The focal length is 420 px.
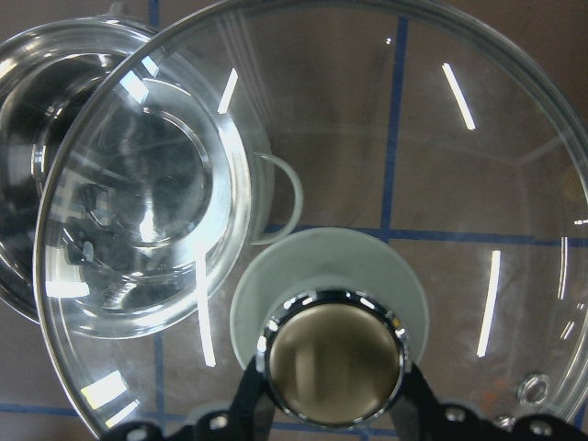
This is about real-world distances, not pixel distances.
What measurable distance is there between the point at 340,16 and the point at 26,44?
0.846 ft

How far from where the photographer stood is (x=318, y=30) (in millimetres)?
393

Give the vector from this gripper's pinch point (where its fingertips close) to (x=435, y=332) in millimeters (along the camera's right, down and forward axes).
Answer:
(127, 56, 272)

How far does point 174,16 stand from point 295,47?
0.410ft

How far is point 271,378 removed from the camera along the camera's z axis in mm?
127

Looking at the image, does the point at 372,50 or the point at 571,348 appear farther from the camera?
the point at 372,50

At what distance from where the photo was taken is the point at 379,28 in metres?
0.400

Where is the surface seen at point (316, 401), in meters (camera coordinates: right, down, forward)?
(0.005, 0.054, 0.125)

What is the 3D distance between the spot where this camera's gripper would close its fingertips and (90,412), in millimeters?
112

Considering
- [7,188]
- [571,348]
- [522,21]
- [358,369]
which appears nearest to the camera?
[358,369]

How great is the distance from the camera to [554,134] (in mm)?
172

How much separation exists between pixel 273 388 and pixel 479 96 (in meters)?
0.363

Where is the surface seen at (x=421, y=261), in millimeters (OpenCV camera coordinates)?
(126, 45, 441)

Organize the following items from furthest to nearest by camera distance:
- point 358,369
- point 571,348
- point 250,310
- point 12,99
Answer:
point 12,99 → point 571,348 → point 250,310 → point 358,369

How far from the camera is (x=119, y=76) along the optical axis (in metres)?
0.175

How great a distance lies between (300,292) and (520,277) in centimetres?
35.7

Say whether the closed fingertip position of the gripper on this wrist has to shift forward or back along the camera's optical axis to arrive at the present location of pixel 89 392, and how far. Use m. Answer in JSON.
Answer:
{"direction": "forward", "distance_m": 0.032}

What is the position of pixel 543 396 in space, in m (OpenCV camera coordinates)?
(0.112, 0.082, 0.194)

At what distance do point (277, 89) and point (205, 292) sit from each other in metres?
0.201

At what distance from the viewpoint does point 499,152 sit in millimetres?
412

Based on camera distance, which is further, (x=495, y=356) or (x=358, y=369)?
(x=495, y=356)

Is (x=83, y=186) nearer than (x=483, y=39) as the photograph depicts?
No

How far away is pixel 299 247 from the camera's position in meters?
0.146

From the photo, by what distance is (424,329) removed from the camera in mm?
155

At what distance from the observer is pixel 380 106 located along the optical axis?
1.375 ft

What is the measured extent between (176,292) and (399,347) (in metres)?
0.236

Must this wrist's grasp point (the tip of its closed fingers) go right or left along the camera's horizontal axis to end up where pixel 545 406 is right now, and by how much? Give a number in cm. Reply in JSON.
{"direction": "right", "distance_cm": 10.0}
